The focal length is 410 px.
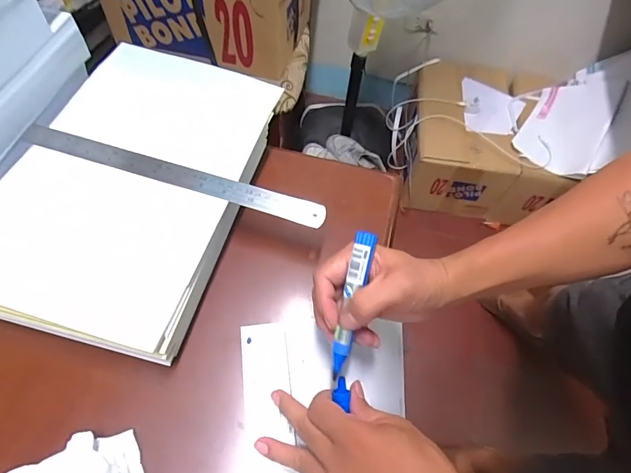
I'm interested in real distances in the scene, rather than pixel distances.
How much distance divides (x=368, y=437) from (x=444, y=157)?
3.584 feet

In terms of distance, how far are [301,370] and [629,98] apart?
49.76 inches

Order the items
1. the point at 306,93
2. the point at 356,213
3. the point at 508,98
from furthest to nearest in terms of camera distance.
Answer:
the point at 306,93, the point at 508,98, the point at 356,213

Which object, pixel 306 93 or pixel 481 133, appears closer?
pixel 481 133

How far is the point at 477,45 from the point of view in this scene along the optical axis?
1.356 metres

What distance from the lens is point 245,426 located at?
364 mm

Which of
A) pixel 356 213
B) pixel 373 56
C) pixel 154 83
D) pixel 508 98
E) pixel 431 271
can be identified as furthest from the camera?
pixel 508 98

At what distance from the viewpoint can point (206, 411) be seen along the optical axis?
1.205 feet

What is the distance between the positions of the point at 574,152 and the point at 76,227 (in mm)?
1239

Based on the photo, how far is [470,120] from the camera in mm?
1290

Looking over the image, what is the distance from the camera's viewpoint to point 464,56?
1393 mm

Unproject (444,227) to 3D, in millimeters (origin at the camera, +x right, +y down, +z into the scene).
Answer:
(449, -30, 1435)

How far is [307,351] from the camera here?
400mm

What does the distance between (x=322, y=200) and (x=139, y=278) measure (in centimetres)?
21.7

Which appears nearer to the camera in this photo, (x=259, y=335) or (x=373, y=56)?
(x=259, y=335)

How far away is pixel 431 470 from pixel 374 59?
115.7 centimetres

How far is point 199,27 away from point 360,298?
87.4cm

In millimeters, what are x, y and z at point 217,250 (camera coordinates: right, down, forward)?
(-100, 14, 421)

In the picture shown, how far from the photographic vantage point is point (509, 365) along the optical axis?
4.062ft

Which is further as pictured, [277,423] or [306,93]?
[306,93]

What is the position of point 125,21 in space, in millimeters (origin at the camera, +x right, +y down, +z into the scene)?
(-451, -509, 981)

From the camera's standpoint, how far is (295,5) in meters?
1.003

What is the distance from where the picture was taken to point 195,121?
0.594 metres
